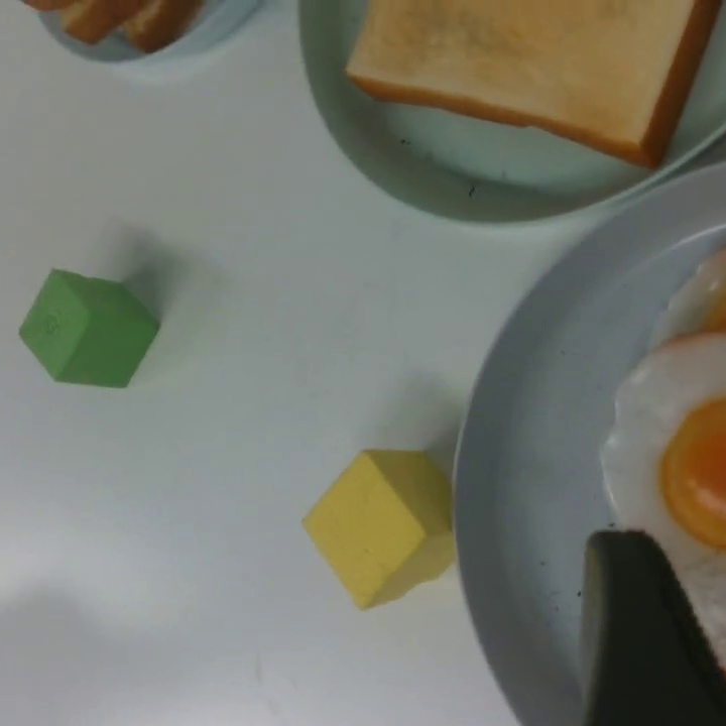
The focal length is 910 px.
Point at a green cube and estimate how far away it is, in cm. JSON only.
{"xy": [89, 328], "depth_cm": 36.4}
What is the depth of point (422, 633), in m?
0.305
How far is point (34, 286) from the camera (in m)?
0.441
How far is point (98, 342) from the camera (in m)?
0.371
